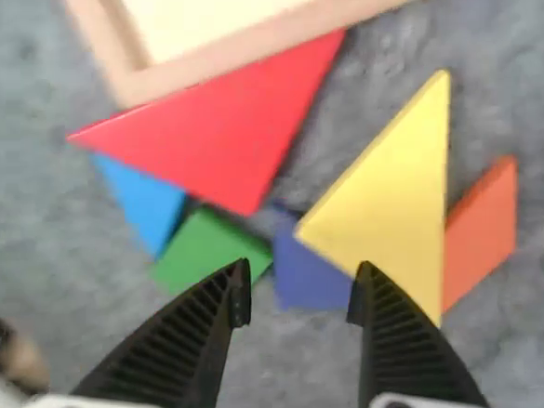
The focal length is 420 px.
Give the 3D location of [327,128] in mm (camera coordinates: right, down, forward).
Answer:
(19, -26, 146)

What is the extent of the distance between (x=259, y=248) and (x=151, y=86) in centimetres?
7.0

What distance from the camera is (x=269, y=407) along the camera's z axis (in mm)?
212

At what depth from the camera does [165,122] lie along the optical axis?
0.140 m

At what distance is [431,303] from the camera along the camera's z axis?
164mm

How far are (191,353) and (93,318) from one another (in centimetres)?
12.1

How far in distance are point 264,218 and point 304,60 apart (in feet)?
0.203

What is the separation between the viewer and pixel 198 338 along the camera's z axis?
0.315ft

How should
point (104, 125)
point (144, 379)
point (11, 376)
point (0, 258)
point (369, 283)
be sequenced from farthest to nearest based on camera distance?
point (11, 376), point (0, 258), point (104, 125), point (369, 283), point (144, 379)

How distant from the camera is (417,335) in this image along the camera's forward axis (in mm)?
95

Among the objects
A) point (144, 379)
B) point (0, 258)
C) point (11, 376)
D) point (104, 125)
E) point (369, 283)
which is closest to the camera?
point (144, 379)

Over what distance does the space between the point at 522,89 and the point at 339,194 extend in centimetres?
6.6

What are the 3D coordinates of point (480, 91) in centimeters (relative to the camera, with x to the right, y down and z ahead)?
(6.7, -3.6, 13.7)

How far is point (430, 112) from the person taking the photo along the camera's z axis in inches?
5.21

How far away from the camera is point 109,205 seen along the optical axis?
165 millimetres

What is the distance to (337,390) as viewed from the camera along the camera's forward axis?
0.205 meters

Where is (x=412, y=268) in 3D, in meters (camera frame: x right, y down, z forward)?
(0.052, 0.024, 0.158)

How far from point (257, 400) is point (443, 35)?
17.9 cm

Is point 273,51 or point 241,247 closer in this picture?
point 273,51

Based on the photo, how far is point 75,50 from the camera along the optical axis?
139mm

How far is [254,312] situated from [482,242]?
0.314 ft

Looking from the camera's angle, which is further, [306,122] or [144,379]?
[306,122]

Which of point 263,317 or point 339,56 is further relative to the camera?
point 263,317
